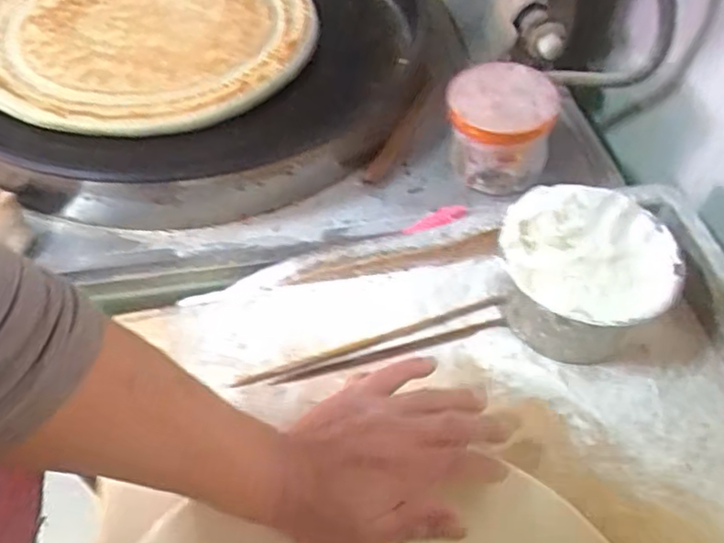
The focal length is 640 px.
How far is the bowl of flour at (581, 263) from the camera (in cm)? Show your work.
Edge pixels: (502, 278), (685, 278)
Real size ≈ 14.5 cm
Size in the image = 685 - 502 = 183 px
Depth = focal length * real size / size in the image = 640 * 14.5 / 183 = 50.7 cm
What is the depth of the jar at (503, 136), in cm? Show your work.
Edge pixels: (503, 62), (503, 195)
Real size ≈ 12.7 cm
Size in the image = 195 - 62 = 133 px
Depth = focal length * real size / size in the image = 640 * 12.7 / 133 = 61.1 cm
